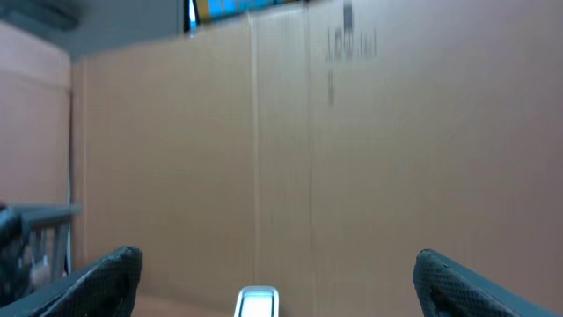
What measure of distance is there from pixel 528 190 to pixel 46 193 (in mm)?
1340

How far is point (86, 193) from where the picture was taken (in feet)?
3.159

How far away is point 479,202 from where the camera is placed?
1.789ft

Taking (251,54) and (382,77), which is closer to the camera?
(382,77)

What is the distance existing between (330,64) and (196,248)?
0.592 m

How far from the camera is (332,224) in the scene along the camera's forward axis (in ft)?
2.127

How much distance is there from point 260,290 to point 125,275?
0.614 meters

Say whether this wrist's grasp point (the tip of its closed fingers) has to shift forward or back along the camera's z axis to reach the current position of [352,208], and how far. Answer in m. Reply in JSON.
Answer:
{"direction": "forward", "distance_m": 0.538}

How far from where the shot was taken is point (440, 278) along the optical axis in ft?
0.262

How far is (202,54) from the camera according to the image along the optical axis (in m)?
0.786

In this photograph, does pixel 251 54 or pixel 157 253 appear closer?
pixel 251 54

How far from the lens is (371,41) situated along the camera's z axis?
62.2 cm

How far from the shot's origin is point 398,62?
23.66 inches

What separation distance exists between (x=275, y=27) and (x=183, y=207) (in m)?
0.540

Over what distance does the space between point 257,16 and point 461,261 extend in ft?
2.363

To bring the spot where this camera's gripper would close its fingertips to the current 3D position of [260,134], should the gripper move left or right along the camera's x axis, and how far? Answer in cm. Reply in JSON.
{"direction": "left", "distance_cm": 4.5}

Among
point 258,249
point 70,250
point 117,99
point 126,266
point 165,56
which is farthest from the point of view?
point 70,250

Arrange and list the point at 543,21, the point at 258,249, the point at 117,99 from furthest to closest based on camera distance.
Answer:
the point at 117,99, the point at 258,249, the point at 543,21

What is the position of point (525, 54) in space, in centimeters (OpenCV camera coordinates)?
(45.5, -19.0, 52.1)

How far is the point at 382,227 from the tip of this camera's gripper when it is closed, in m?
0.572

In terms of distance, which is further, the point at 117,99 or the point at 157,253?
the point at 117,99

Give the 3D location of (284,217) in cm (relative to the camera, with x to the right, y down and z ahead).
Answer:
(1.4, 14.6, 69.1)

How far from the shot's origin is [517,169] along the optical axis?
524 mm

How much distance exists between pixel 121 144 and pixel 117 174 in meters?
0.097

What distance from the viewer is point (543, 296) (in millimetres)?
509

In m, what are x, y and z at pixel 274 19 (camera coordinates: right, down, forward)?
(-0.010, -0.342, 0.708)

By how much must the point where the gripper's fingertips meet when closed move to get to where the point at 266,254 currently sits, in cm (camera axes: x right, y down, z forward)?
(-2.9, 20.6, 61.1)
